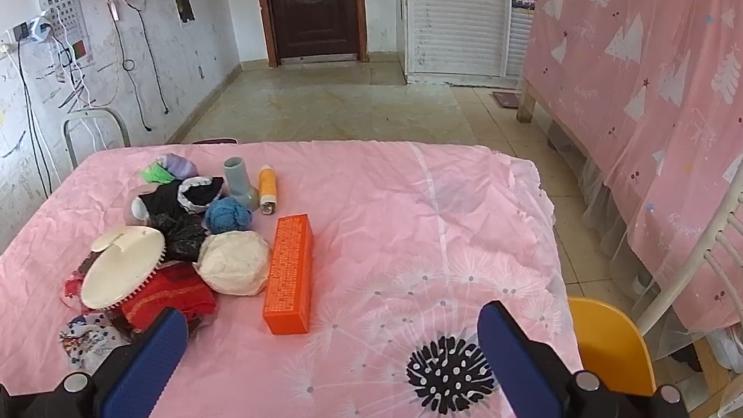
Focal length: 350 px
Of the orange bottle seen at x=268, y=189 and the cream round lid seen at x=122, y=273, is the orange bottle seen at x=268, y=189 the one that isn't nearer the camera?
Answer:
yes
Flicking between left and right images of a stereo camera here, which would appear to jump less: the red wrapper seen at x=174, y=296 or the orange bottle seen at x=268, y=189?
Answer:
the orange bottle
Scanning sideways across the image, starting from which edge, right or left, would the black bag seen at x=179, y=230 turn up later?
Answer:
right
